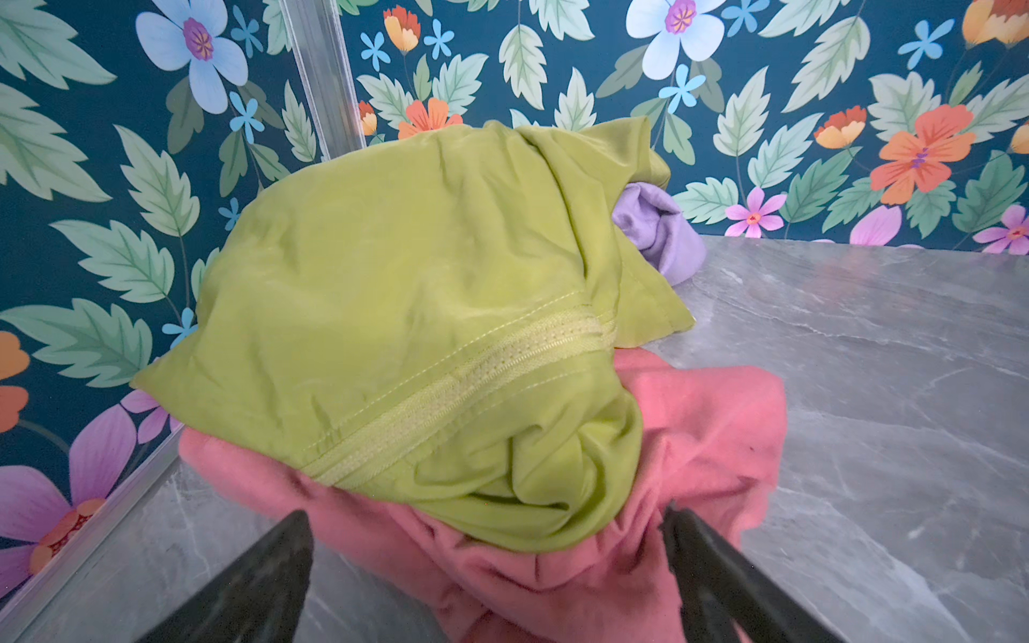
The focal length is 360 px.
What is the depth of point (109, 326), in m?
0.241
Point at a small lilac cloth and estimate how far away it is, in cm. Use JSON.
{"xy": [648, 215], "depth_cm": 26.9}
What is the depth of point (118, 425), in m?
0.250
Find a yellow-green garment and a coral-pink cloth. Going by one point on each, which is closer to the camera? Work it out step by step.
Yellow-green garment: pixel (430, 286), depth: about 16.5 cm
Coral-pink cloth: pixel (595, 592), depth: about 13.7 cm
Comparison: 13.7 < 16.5
Closer to the camera: coral-pink cloth
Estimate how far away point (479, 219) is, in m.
0.186
